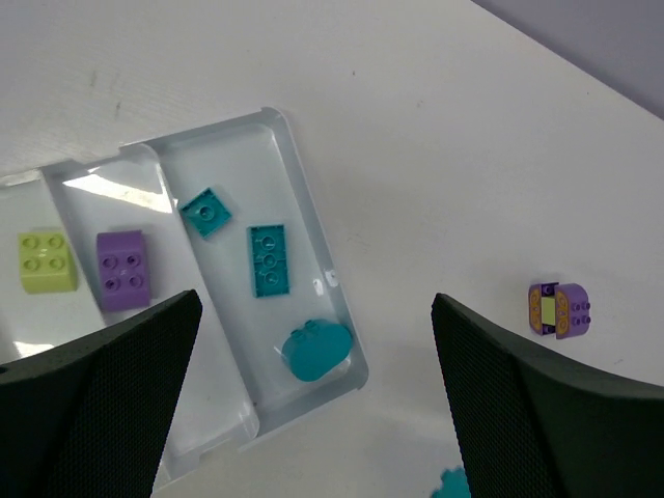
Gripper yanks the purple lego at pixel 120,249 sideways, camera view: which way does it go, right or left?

right

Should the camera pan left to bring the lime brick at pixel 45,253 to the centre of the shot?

yes

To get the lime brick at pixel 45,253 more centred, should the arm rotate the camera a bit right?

no

